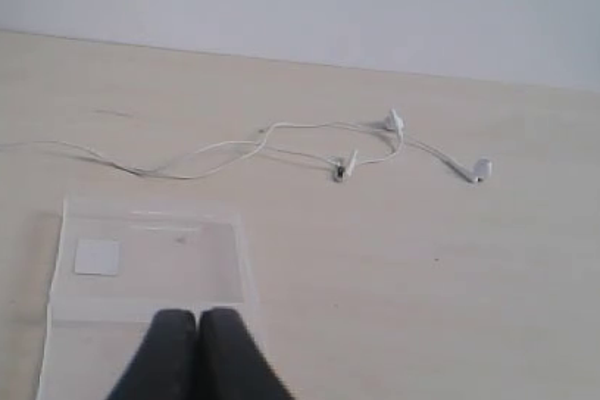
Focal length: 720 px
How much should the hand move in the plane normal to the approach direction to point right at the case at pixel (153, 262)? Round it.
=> left 2 cm, down 13 cm
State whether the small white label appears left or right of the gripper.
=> left
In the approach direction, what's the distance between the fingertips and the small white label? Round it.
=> 28 cm
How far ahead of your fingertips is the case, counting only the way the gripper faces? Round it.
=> 28 cm
